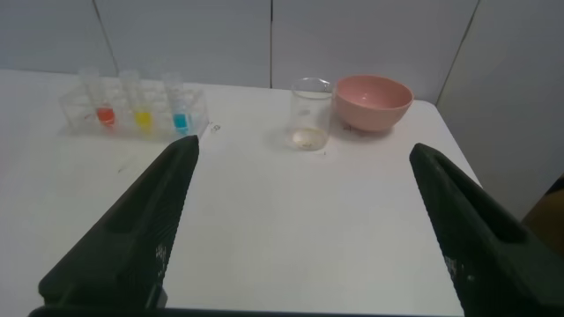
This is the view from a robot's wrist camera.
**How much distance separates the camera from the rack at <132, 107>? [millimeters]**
The camera is 519 millimeters from the rack at <132, 107>.

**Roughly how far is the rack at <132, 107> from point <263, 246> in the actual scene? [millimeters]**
Around 355 millimeters, point to point.

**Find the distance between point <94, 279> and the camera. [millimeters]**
I'd estimate 62 millimeters.

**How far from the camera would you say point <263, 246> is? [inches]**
The camera is 14.5 inches from point <263, 246>.

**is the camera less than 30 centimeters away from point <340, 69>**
no

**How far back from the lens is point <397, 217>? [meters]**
0.409 meters.

